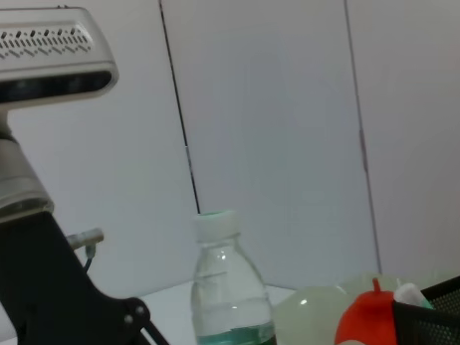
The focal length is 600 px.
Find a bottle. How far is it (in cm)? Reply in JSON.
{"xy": [234, 327], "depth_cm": 42.4}
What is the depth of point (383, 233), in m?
0.70
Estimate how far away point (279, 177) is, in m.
0.84
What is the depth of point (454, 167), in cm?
60.3
